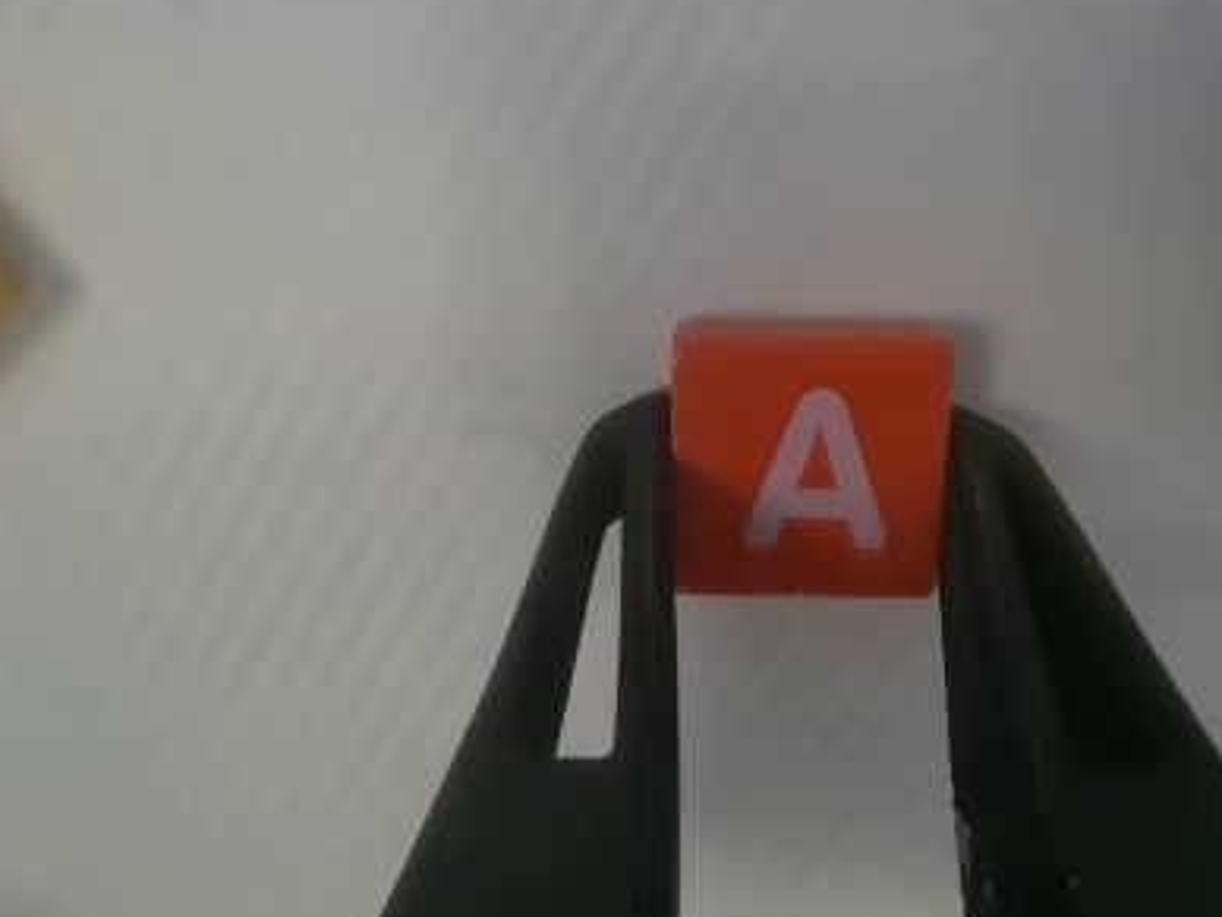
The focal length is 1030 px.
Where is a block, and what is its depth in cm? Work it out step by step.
Location: (810, 458)
Endpoints: (812, 319), (812, 594)
Apparent size = 594 - 319 = 275 px
Real size ≈ 3.1 cm
Distance from the camera = focal length × real size / apparent size = 1030 × 3.1 / 275 = 11.6 cm
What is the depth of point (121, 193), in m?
0.117
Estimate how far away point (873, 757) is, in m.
0.140
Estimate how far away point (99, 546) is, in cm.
13.0
